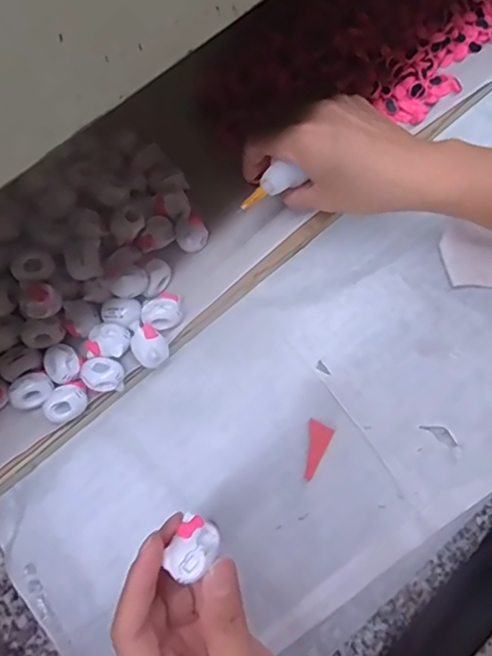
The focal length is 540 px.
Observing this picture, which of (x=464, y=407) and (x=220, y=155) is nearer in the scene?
(x=464, y=407)

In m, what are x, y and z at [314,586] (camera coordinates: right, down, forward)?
(0.040, 0.146, 0.316)

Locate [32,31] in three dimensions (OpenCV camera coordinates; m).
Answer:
(-0.054, -0.076, 0.137)

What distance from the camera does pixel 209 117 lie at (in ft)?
1.306

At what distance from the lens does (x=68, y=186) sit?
0.365 m

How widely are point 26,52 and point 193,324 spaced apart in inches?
9.38

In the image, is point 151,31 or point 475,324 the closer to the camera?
point 151,31

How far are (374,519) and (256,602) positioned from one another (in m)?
0.081

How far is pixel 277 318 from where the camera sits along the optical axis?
36.5 cm

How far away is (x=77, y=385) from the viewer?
34.5cm

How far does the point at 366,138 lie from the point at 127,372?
0.206 meters

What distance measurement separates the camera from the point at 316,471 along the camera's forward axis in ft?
1.102

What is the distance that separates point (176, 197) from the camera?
36.8 centimetres

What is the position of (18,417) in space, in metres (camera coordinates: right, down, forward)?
(-0.142, 0.055, 0.356)

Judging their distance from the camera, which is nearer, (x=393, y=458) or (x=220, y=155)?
(x=393, y=458)

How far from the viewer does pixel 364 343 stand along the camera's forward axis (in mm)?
356

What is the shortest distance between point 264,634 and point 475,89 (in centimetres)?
38.6

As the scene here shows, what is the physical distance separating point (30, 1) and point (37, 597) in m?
0.324

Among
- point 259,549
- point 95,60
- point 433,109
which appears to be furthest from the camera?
point 433,109

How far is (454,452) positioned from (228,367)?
0.497ft

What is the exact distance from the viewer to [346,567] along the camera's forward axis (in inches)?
12.55

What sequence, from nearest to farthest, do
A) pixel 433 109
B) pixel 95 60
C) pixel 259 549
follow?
pixel 95 60
pixel 259 549
pixel 433 109

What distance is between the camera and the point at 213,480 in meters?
0.341
